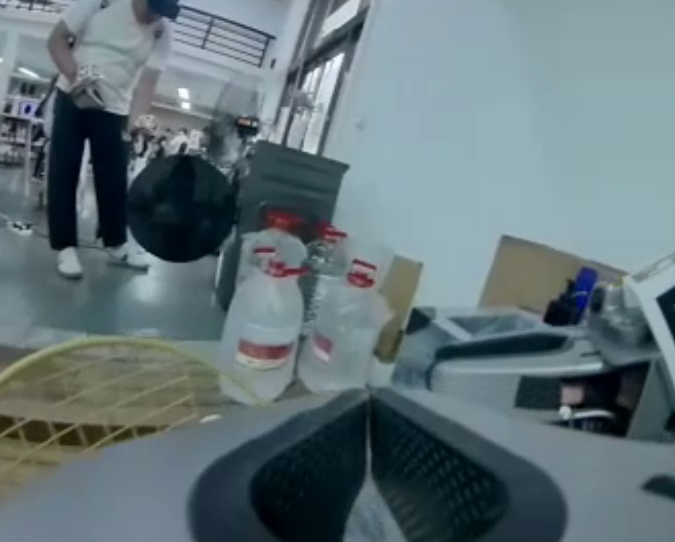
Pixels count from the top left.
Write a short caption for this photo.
A robot gripper's view of a workspace with large plastic bottles, a racket and someone standing in the background.
Calculate the distance from the spot at pixel (593, 19) to the point seen at (107, 105). (in centimeters) No need to be exact. Write numbers in words.
Two hundred eleven centimetres
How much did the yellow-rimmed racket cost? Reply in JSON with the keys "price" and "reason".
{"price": null, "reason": "The photo doesn't show what the racket cost."}
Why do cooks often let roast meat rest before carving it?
Resting helps the meat hold on to its juices, so less runs out when it is cut.
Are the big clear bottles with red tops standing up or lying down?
The big clear bottles are standing upright.
Does the spot at pixel (273, 294) fall at a range of less than 210 centimetres from the camera? Answer yes or no.
Yes
